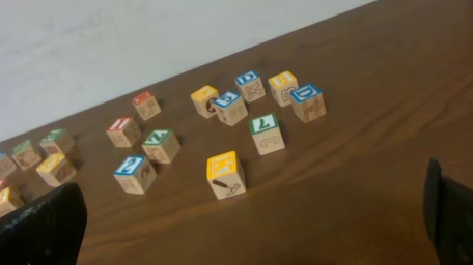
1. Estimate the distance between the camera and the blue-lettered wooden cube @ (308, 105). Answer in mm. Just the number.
387
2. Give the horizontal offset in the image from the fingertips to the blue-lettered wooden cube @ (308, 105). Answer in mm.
67 to the right
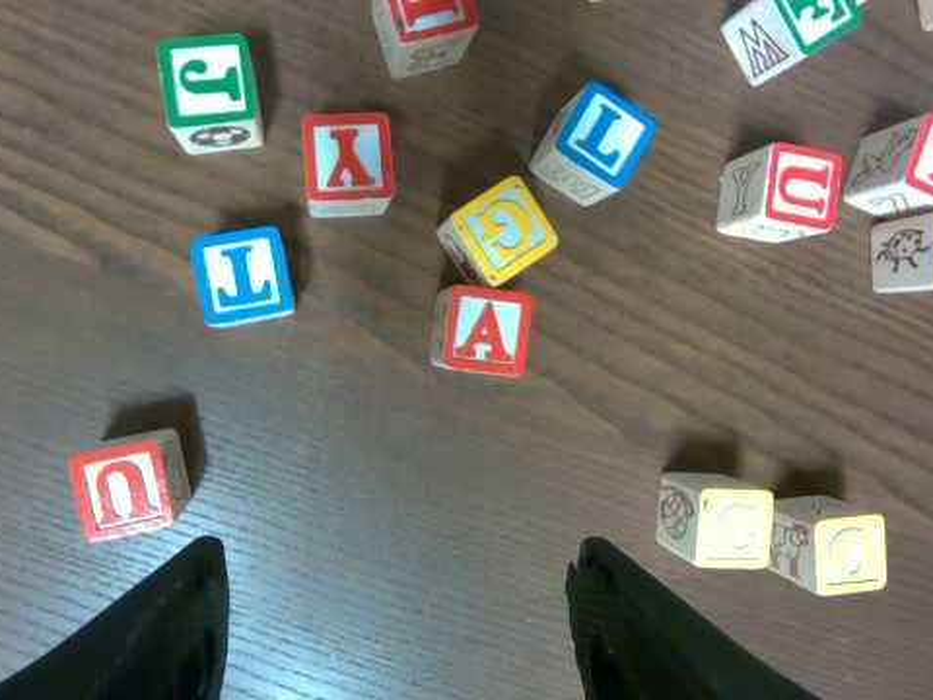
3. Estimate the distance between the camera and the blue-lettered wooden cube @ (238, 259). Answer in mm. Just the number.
215
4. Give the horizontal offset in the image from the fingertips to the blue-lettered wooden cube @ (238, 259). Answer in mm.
53 to the left
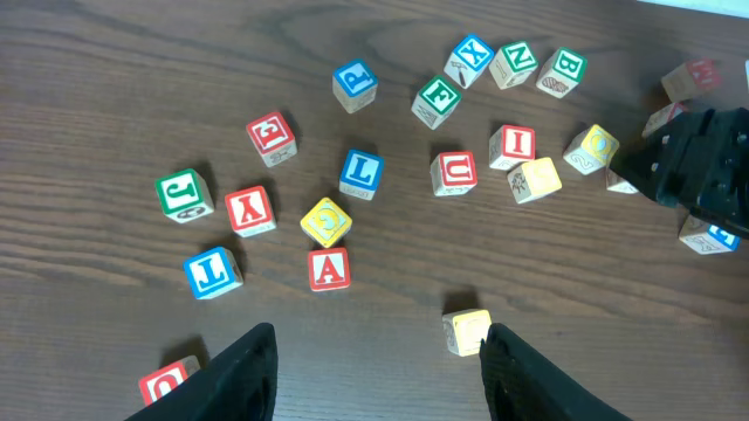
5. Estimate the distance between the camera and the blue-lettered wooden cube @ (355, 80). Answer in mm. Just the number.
328
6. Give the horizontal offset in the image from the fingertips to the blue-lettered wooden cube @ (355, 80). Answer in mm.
19 to the left
